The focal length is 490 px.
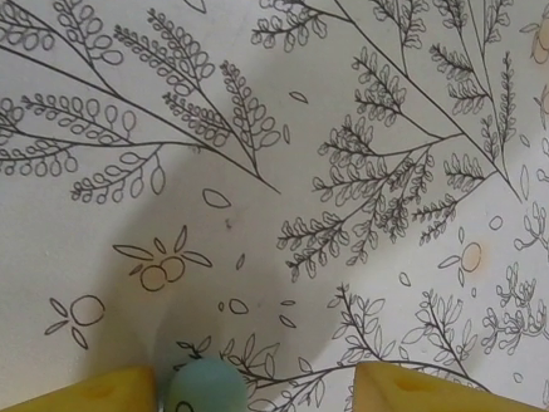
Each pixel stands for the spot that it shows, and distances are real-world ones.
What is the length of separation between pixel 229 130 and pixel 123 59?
23 mm

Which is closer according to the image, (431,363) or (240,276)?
(240,276)

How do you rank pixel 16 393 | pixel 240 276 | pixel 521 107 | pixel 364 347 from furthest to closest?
pixel 521 107, pixel 364 347, pixel 240 276, pixel 16 393

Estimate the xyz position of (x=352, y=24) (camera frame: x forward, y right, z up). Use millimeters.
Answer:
(106, 17, 39)

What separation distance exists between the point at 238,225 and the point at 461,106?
72 mm

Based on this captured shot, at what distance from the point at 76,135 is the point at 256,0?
0.04 m

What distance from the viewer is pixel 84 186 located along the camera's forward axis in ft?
0.26

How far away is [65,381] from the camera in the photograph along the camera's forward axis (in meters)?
0.08

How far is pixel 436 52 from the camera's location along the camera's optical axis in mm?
122

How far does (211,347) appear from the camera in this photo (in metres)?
0.10

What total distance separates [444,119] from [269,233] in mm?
58

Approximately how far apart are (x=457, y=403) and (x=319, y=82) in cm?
6.5

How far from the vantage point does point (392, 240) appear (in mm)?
125

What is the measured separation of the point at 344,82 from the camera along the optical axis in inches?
4.23

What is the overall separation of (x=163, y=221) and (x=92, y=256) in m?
0.01

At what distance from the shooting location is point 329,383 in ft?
0.40

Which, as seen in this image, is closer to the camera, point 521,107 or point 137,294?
point 137,294

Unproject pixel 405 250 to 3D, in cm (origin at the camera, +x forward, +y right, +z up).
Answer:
(12.8, 3.3, -1.1)

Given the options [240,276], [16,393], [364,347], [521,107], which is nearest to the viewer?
[16,393]

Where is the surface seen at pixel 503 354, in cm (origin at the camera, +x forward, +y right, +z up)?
(16.5, 7.5, -4.9)

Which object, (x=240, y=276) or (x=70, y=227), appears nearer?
(x=70, y=227)

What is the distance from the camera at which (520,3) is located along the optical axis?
0.14 metres

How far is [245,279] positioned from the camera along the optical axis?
0.333ft
